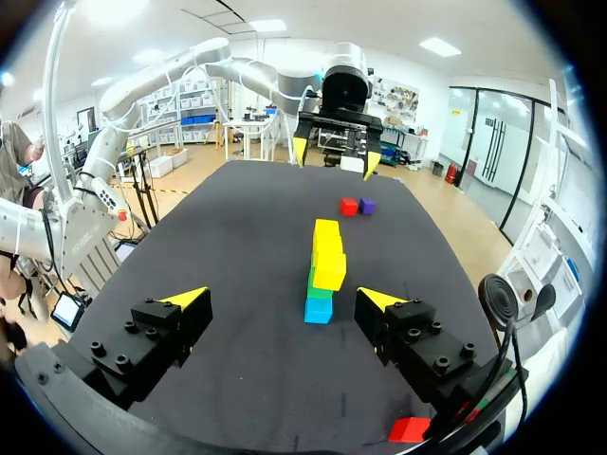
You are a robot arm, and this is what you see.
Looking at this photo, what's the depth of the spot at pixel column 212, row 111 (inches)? Roughly 152.5in.
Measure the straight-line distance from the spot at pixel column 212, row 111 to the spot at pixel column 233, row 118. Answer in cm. Estimated: 55.3cm.
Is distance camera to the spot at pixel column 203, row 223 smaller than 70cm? yep
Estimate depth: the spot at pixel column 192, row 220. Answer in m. Somewhere near 0.395m.
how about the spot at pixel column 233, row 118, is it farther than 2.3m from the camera yep
